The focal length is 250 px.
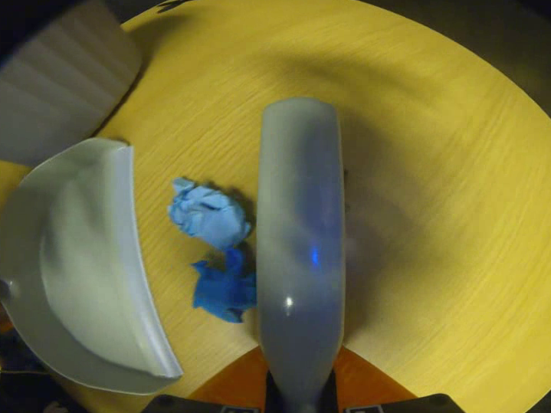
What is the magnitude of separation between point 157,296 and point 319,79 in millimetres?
189

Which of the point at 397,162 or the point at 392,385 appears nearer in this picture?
the point at 392,385

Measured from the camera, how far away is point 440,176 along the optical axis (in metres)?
0.118

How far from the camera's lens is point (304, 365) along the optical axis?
0.253 feet

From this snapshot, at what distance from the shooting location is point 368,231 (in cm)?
12.1

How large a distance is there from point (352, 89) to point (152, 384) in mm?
279

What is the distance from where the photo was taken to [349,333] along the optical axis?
11.6cm

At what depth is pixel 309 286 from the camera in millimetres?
84

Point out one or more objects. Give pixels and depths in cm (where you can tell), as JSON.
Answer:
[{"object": "dustpan", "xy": [80, 263]}, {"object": "broom", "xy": [299, 247], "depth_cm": 8.7}, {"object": "trash", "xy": [224, 289], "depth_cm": 11.6}]

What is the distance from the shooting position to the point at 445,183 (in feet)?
0.385

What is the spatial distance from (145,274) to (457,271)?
0.197 m

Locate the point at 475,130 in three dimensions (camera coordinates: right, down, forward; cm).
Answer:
(13.2, -6.6, 11.8)

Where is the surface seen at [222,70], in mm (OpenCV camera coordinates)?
(-39, -110, 145)

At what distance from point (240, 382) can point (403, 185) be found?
0.137 m

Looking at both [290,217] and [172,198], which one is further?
[172,198]

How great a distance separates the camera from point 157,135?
147 millimetres

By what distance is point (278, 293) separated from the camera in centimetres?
8.5

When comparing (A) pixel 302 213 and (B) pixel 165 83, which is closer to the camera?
(A) pixel 302 213
